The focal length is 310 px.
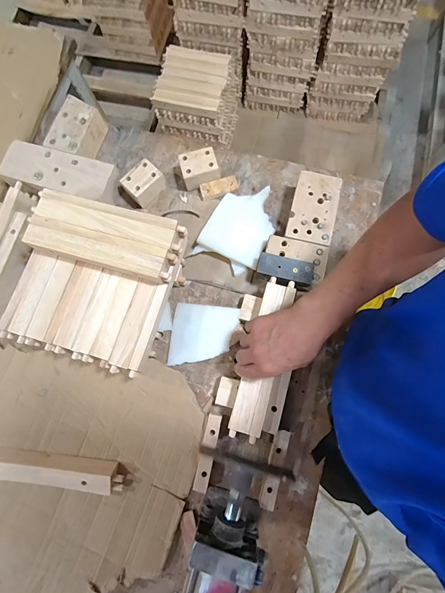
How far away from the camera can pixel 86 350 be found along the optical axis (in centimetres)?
52.3

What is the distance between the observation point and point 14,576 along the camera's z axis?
0.516 metres

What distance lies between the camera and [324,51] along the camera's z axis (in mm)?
1218

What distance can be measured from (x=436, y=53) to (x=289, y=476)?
6.775ft

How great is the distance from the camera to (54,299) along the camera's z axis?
0.547 m

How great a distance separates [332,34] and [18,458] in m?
1.585

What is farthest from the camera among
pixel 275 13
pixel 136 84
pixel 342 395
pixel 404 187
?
pixel 136 84

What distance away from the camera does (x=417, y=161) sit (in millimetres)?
1455

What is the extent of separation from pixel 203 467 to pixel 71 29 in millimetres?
2499

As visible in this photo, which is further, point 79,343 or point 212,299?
point 212,299

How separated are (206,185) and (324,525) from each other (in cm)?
140.6

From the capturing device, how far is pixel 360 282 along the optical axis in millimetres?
384

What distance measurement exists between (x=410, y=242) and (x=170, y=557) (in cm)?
61.4

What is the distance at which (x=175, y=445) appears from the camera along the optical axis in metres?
0.562

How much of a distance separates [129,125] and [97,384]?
1421 millimetres

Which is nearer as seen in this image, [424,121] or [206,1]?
[206,1]

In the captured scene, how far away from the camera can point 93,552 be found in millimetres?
522

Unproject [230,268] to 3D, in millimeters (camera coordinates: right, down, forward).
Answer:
(16, -55, 615)

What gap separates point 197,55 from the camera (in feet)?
4.086

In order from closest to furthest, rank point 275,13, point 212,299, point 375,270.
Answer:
point 375,270 < point 212,299 < point 275,13

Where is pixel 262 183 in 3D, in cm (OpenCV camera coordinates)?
(8.3, -23.7, 65.7)

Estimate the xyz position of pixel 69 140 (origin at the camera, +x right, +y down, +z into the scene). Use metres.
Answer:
(-0.314, -0.319, 0.642)

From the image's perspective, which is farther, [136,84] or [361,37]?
[136,84]
